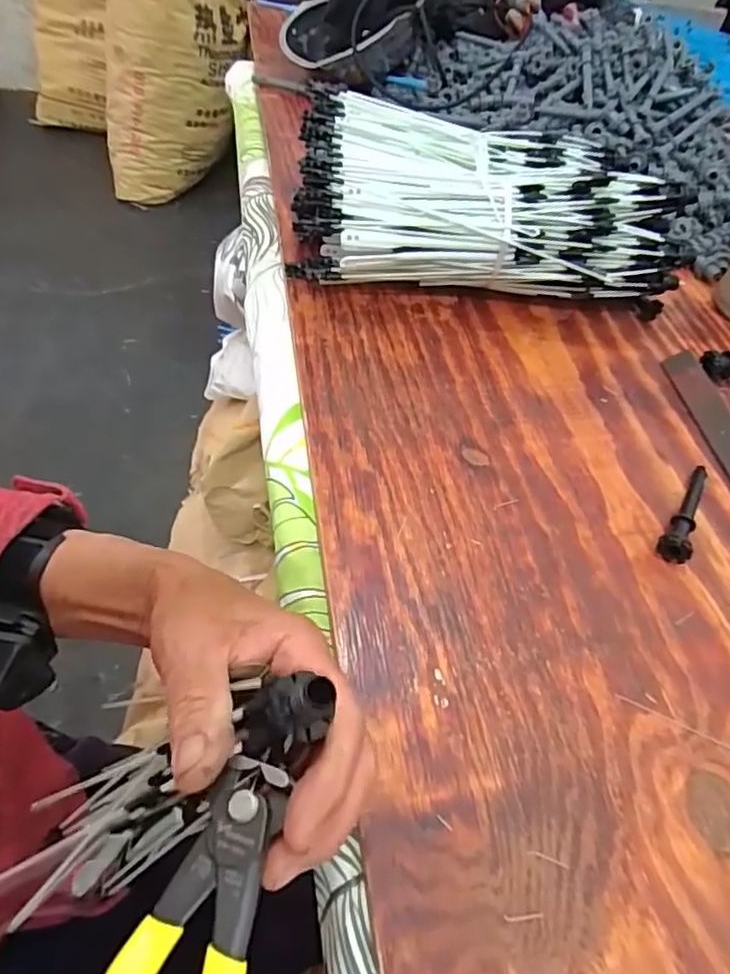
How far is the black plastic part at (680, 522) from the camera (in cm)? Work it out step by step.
Opposite edges: (697, 466), (678, 565)
Actual size ≈ 7.0 cm
Apparent size = √((697 - 678)² + (565 - 466)²) = 101 px
Focal length ≈ 600 px
Depth = focal length · actual size / apparent size = 600 · 7.0 / 101 = 41.6 cm
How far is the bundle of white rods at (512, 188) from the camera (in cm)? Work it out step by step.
Opposite edges: (290, 206), (681, 257)
Actual size ≈ 36.3 cm
Apparent size = √((681 - 290)² + (257 - 206)²) = 394 px
Depth = focal length · actual size / apparent size = 600 · 36.3 / 394 = 55.3 cm
